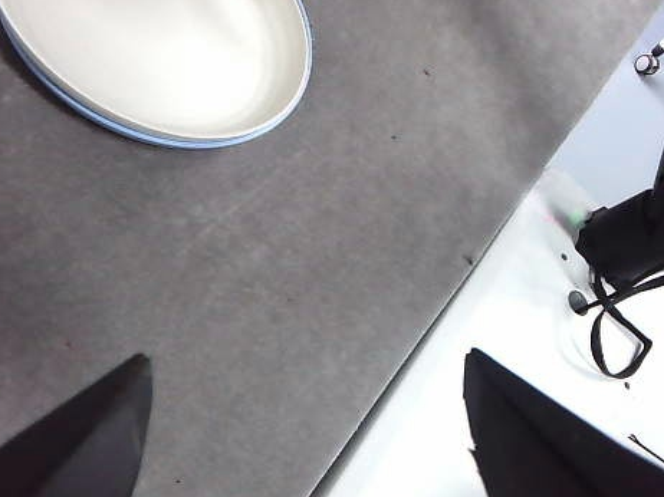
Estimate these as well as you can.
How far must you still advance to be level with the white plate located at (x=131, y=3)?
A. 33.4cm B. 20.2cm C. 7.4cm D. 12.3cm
A. 33.4cm
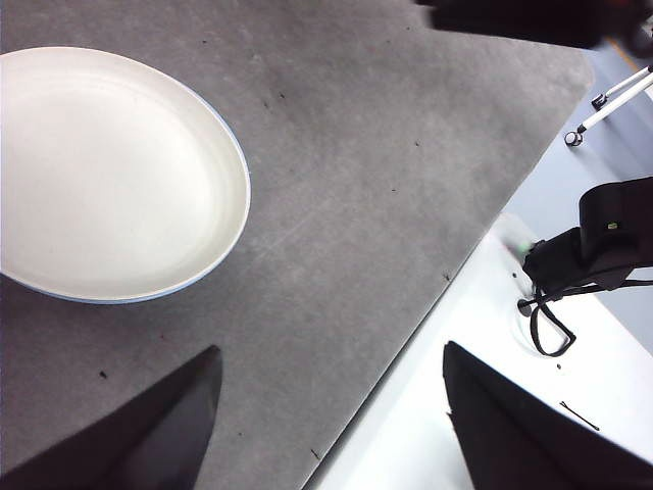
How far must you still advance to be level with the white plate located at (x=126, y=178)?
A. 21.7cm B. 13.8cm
A. 21.7cm
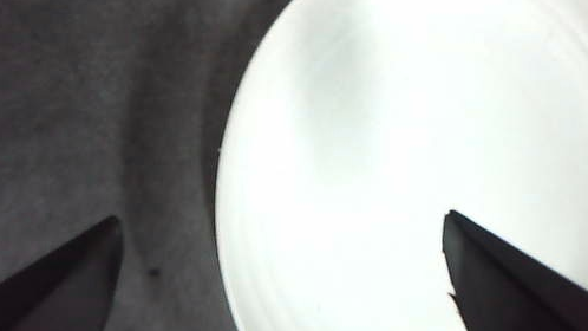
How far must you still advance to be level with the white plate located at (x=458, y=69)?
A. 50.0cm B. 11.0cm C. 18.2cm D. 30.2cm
B. 11.0cm
